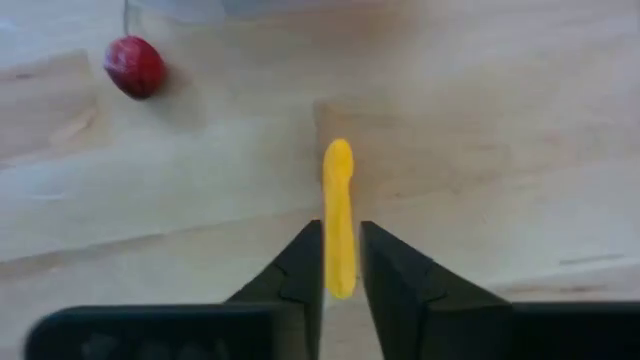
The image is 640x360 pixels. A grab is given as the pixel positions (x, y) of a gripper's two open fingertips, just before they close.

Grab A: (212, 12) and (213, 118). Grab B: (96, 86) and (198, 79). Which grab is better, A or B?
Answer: B

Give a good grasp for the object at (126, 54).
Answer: [[103, 74], [189, 68]]

